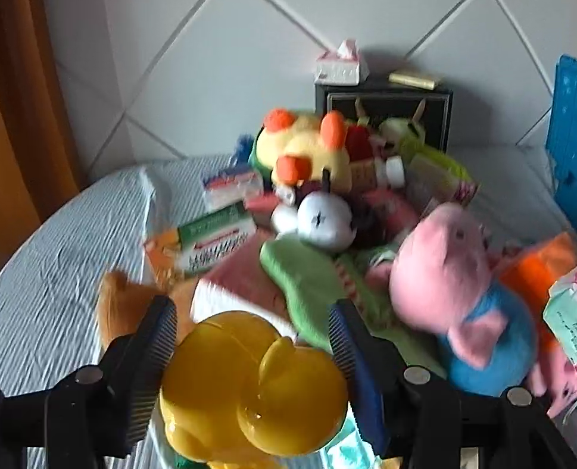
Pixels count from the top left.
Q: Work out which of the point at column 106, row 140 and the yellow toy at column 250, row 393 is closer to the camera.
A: The yellow toy at column 250, row 393.
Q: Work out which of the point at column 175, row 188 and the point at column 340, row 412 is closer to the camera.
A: The point at column 340, row 412.
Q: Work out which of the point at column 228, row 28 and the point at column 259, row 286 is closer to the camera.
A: The point at column 259, row 286.
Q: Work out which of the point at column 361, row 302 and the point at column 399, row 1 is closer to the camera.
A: The point at column 361, row 302.
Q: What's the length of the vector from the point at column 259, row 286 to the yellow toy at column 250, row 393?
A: Approx. 23.4cm.
